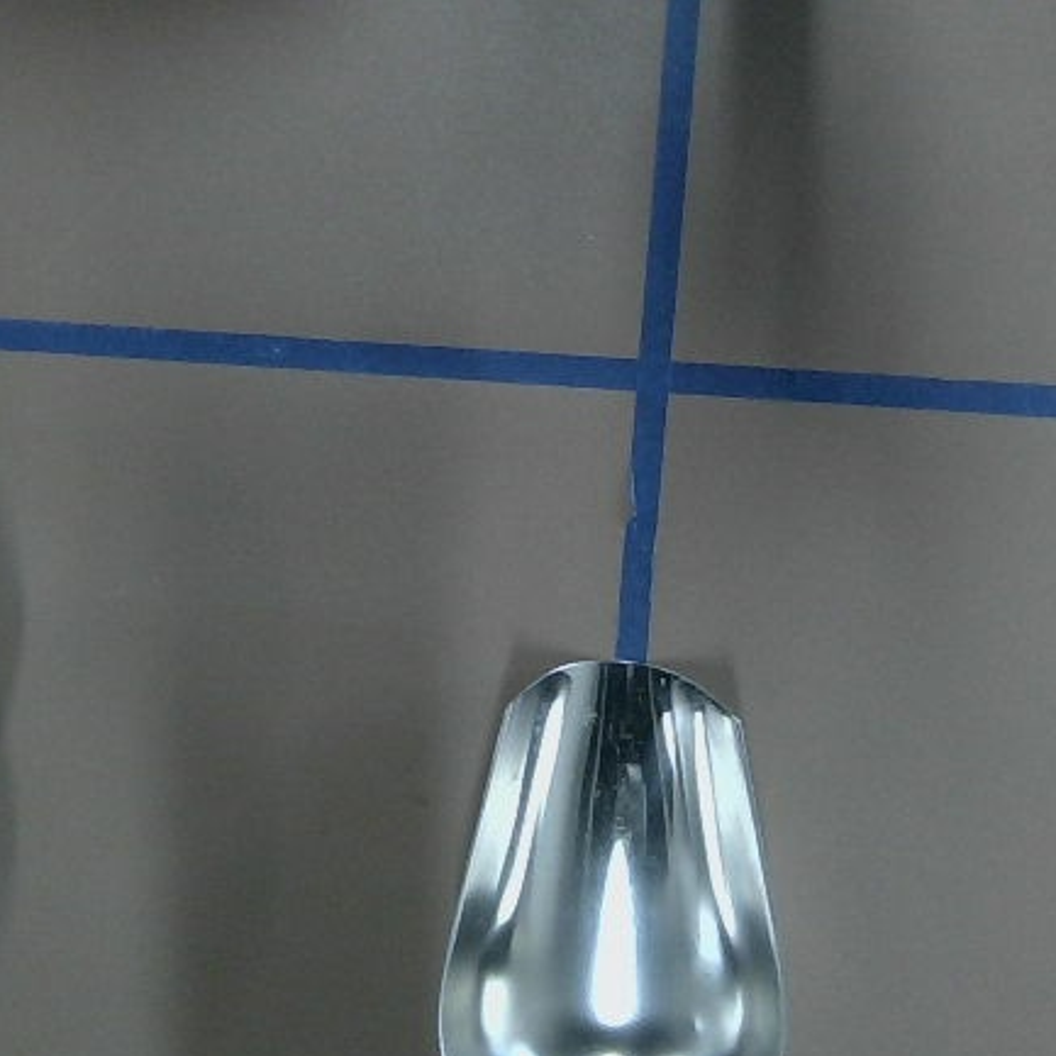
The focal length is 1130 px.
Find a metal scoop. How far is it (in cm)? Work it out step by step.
Position in the image: (613, 998)
Edge pixels: (457, 914), (769, 914)
Size in the image = 769 - 457 = 312 px
True size ≈ 9.3 cm
Depth = focal length * true size / size in the image = 1130 * 9.3 / 312 = 33.7 cm
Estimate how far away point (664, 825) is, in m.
0.336
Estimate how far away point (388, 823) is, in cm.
36.0
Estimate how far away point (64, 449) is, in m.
0.361
